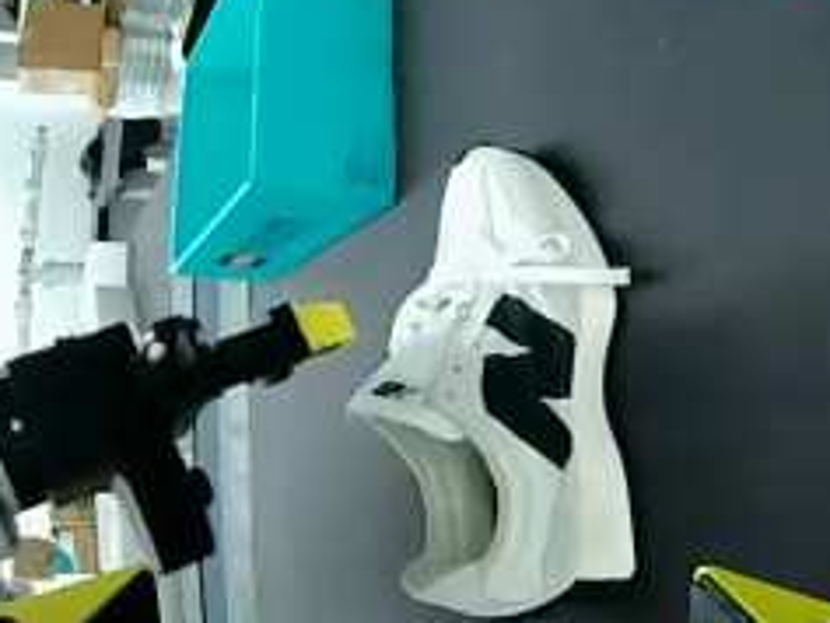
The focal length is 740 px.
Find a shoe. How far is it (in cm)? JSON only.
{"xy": [485, 397], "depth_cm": 38.6}
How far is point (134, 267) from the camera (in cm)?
230.1
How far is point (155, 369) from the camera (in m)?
0.31
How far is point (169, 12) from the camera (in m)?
2.79
